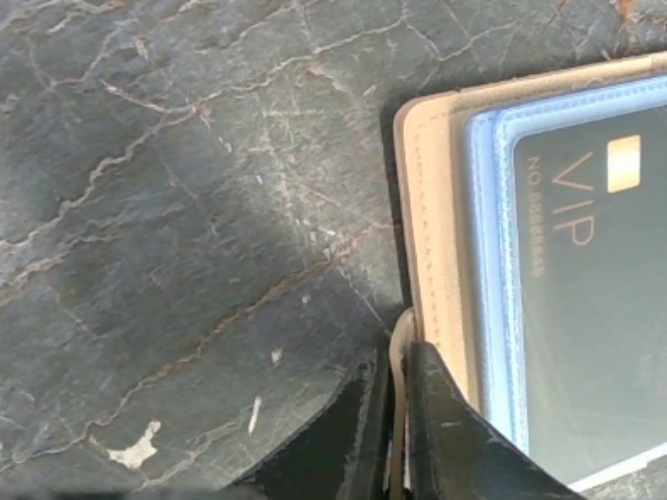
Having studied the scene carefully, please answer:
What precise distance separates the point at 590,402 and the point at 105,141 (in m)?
0.124

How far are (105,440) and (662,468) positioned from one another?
0.146 metres

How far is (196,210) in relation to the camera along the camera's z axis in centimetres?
13.1

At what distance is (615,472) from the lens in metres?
0.183

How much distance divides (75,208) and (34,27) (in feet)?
0.093

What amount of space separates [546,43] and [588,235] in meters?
0.043

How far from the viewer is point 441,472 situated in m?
0.082

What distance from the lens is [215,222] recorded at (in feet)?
0.436

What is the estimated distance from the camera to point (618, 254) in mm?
161

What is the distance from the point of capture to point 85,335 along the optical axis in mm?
131

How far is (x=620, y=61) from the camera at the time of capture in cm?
14.6

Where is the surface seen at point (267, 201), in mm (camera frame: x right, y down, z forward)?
(-11, -9, 135)

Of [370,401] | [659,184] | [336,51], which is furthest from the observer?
[659,184]

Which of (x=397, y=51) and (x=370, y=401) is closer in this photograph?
(x=370, y=401)

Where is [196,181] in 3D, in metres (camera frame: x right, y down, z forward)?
(-0.023, -0.012, 0.130)

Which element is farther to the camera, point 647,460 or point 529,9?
point 647,460

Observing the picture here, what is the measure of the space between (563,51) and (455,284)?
5.2 centimetres

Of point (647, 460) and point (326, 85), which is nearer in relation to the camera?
point (326, 85)

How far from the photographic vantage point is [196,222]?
0.132 m

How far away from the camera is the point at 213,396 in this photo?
143 mm

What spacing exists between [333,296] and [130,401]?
42mm

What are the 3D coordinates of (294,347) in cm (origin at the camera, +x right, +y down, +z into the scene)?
(-0.7, 1.9, 14.5)

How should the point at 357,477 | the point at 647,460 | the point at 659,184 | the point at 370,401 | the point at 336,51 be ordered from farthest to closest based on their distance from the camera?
the point at 647,460, the point at 659,184, the point at 336,51, the point at 370,401, the point at 357,477
